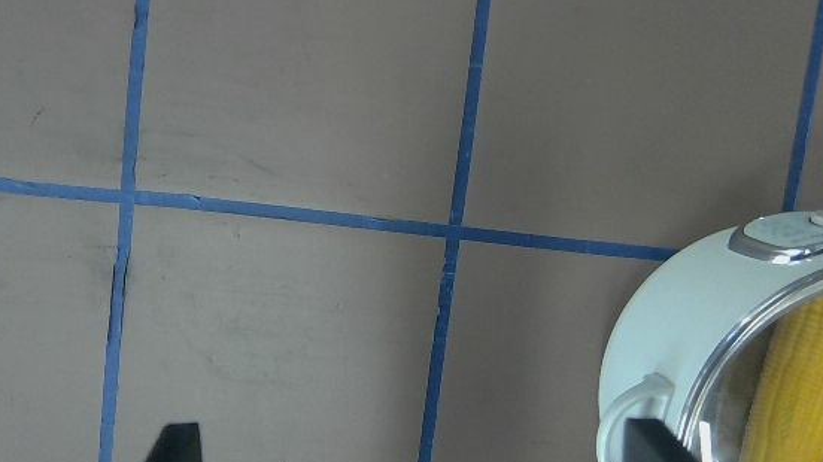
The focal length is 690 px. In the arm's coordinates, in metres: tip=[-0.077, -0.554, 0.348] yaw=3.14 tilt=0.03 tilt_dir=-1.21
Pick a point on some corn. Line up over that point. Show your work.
Corn: pixel (784, 440)
Where the gripper would land: (374, 229)
Offset right in the picture ≈ 0.255 m
Offset up in the picture ≈ -0.126 m
Picture right, in the arm's axes = (cos(yaw), sin(yaw)) = (cos(3.14), sin(3.14)) = (-1.000, 0.002)
Picture up, in the arm's axes = (-sin(yaw), cos(yaw)) = (-0.002, -1.000)
Move = offset right * picture right + offset up * picture up = 0.255 * (-1.000, 0.002) + (-0.126) * (-0.002, -1.000) = (-0.255, 0.127) m
New position = tip + move = (-0.077, -0.554) + (-0.255, 0.127) = (-0.332, -0.427) m
Distance to move = sqrt((-0.255)^2 + 0.127^2) = 0.285 m
Lined up before moving (within 0.02 m)? 0.285 >= 0.02, so no
